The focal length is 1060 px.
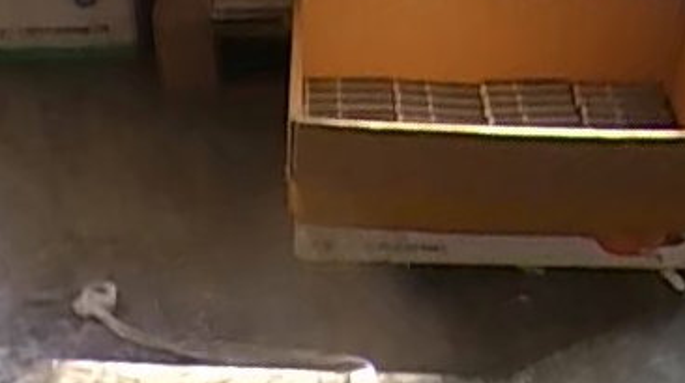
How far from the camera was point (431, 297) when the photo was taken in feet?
4.51

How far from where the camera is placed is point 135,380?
4.101 ft

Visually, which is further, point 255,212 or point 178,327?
point 255,212

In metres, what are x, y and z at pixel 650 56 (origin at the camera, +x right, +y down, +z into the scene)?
(0.457, -0.200, 1.585)

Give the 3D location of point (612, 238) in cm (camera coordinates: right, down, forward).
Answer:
(34.8, 6.0, 136.4)

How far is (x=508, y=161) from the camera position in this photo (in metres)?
1.28

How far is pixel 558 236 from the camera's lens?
4.465ft

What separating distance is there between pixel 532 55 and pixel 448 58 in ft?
0.41

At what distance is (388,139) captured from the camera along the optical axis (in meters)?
1.28

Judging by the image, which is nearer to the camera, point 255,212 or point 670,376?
point 670,376

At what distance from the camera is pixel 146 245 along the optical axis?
1427mm

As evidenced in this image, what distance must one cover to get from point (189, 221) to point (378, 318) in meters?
0.32

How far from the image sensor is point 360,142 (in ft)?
4.24

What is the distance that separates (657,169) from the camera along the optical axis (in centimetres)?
128.5

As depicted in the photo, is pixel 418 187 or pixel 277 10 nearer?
pixel 418 187

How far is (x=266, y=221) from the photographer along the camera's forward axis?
1455 mm

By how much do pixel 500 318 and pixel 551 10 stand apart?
0.49m

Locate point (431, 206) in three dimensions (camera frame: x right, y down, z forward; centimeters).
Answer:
(11.3, 1.9, 135.2)

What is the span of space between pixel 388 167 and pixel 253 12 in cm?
40.7

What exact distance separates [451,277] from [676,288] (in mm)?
299

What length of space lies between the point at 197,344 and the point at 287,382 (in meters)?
0.13
